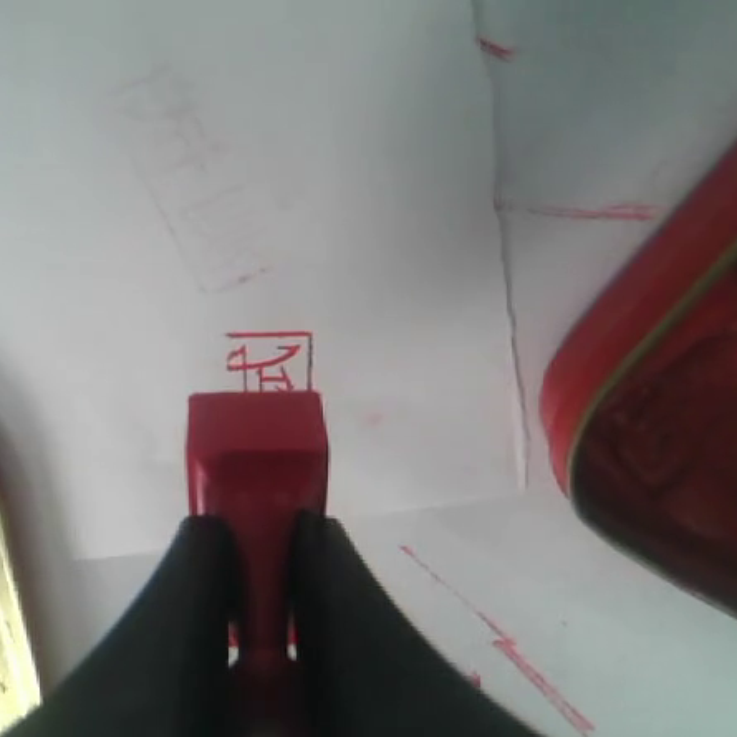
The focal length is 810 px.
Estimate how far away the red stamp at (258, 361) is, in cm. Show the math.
Actual size ≈ 1.7 cm
Opposite edges: (226, 361), (312, 361)
Apparent size = 312 - 226 = 86 px
Distance = focal length * actual size / apparent size = 810 * 1.7 / 86 = 16.0 cm
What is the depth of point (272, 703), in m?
0.107
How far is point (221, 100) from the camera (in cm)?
13.9
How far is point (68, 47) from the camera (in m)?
0.137
